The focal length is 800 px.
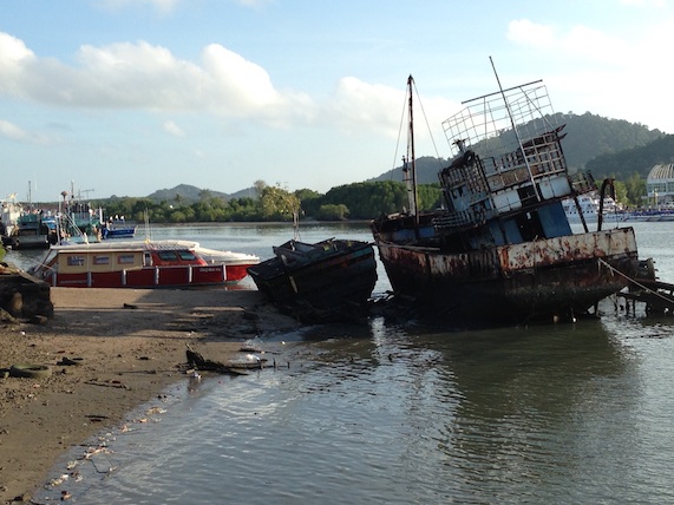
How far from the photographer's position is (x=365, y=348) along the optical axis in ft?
72.5

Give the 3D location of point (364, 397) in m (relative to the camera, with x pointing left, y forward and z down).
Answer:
(-0.55, 15.84, 2.82)

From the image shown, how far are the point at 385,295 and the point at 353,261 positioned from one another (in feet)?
17.3

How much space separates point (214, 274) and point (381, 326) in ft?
34.7

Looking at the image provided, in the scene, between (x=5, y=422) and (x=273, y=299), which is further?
(x=273, y=299)

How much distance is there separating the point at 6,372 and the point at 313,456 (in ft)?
21.6

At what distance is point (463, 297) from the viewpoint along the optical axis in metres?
24.7

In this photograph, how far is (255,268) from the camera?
30.2 m

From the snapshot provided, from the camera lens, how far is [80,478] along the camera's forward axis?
1028 centimetres

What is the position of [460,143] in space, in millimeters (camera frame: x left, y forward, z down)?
(-4305, 27342, -3778)

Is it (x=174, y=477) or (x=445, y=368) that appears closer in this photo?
(x=174, y=477)

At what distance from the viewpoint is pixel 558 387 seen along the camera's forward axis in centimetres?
1645

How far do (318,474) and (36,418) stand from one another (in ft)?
15.2

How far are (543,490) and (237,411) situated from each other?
5979 mm

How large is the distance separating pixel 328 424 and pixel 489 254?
10.7m

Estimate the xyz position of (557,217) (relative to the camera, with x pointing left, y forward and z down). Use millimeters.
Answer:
(-6984, 24835, -1092)

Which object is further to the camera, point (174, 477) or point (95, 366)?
point (95, 366)

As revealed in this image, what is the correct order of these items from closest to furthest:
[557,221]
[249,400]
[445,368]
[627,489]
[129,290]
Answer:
1. [627,489]
2. [249,400]
3. [445,368]
4. [557,221]
5. [129,290]

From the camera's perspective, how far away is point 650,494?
989 centimetres

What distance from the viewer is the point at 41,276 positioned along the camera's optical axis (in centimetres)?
3478

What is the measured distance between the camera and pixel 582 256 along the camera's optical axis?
895 inches

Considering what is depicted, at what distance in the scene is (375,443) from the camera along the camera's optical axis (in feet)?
41.0

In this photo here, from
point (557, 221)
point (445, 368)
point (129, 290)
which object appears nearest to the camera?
point (445, 368)
